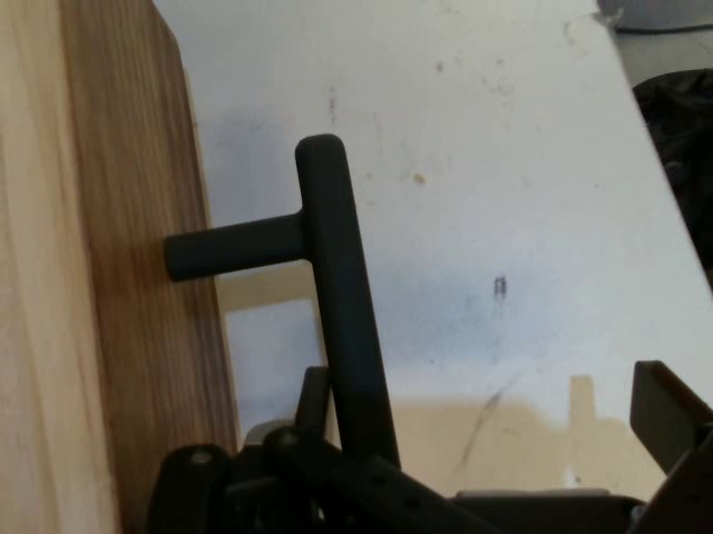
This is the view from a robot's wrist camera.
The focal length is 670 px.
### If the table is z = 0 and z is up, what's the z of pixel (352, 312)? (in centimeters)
7.1 cm.

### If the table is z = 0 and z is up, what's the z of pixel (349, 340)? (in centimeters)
7.2 cm.

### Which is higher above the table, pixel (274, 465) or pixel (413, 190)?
Pixel (274, 465).

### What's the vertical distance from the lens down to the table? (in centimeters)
25.0 cm.

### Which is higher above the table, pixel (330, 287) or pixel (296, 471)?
Pixel (296, 471).

